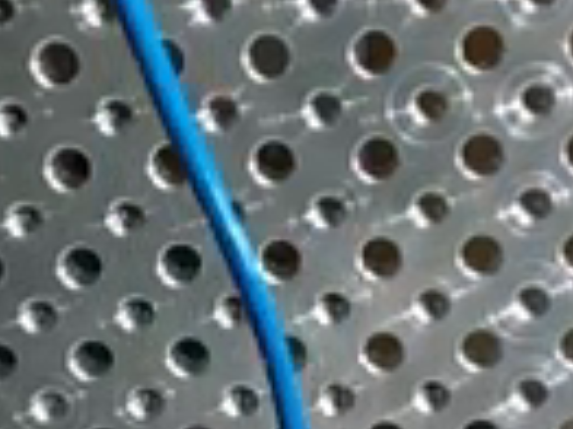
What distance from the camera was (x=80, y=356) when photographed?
0.275 m

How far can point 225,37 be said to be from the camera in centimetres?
25.2

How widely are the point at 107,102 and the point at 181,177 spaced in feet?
0.067

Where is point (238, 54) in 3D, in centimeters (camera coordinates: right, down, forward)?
(-0.9, -3.0, 25.3)

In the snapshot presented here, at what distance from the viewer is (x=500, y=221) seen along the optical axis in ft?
0.848

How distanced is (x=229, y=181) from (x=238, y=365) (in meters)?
0.039

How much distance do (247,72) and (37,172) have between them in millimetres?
46

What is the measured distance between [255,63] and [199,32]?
1.2cm

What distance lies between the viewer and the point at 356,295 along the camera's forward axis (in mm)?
264

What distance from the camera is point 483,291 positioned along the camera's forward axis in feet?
0.861

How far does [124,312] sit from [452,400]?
0.070 m

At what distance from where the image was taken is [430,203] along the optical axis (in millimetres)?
262

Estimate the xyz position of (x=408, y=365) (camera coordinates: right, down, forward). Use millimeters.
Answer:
(25, 31, 268)

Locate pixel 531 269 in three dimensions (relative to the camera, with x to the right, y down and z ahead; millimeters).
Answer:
(49, 11, 260)

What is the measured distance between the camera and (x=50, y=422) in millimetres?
276

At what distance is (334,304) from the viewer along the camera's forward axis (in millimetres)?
270

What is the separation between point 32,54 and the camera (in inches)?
10.05
